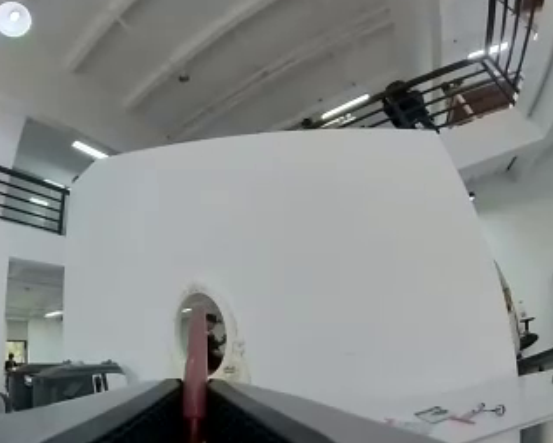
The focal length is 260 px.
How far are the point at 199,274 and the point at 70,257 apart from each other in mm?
2219

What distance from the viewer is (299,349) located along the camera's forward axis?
1365 mm

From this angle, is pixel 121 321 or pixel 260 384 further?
pixel 121 321

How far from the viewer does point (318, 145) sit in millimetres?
1694

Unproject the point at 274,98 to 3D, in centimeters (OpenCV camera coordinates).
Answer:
(4.4, -270.4, 575.7)

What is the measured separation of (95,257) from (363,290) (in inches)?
102.35

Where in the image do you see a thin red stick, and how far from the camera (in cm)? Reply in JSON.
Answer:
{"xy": [192, 422], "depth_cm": 8.2}

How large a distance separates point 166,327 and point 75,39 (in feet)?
17.517

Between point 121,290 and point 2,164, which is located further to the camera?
point 2,164

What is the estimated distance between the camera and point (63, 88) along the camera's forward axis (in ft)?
12.008

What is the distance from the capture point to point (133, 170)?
2470 millimetres

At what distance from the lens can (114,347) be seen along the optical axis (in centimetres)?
189.5

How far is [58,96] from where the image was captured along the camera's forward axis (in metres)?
3.544

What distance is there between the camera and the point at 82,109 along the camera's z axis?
12.996 feet

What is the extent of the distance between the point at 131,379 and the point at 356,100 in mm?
6291

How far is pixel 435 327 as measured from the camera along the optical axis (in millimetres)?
1165

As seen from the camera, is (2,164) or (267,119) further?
(267,119)

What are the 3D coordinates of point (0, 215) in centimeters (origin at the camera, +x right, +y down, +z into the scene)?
(-344.1, -22.2, 220.9)
